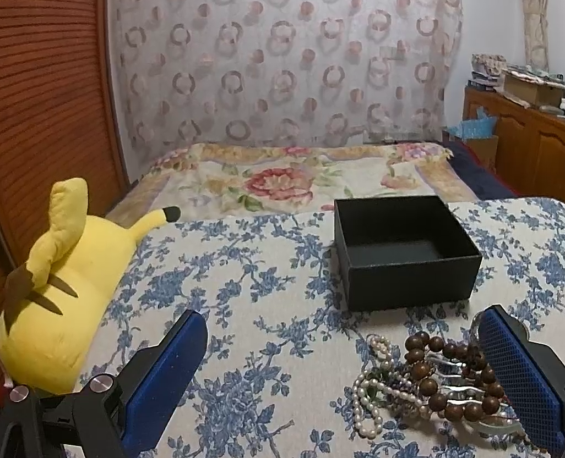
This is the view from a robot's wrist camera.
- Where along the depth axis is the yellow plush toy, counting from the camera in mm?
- 503 millimetres
